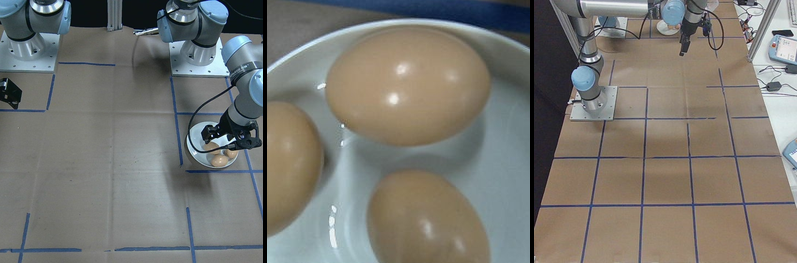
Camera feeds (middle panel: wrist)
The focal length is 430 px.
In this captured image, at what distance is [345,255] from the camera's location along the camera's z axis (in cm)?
19.6

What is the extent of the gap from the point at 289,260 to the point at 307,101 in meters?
0.076

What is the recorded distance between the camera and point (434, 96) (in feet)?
0.476

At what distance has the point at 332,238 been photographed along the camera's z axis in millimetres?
194

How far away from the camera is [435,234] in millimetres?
161

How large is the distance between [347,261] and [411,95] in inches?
3.67

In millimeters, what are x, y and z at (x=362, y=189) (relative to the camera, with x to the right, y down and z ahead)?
(-16, 25, 187)

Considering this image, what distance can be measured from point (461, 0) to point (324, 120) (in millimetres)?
72

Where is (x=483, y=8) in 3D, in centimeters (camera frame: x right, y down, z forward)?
(3.3, -4.8, 17.1)

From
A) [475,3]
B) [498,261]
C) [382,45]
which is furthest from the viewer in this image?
[498,261]

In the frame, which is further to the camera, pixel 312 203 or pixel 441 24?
pixel 312 203

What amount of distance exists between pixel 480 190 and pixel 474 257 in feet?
0.102

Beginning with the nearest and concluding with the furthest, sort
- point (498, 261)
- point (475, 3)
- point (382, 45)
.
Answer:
point (382, 45) → point (475, 3) → point (498, 261)

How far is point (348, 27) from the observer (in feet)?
0.521

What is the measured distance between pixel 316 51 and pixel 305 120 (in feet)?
0.086

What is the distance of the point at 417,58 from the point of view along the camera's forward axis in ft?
0.473

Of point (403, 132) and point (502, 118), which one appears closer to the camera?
point (403, 132)

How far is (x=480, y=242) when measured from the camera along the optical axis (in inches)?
6.70

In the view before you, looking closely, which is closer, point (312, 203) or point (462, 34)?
point (462, 34)

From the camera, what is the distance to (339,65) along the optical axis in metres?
0.152

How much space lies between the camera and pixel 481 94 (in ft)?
0.500

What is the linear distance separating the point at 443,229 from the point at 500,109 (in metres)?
0.053

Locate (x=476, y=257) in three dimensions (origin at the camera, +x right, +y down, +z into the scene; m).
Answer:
(0.030, 0.049, 0.166)
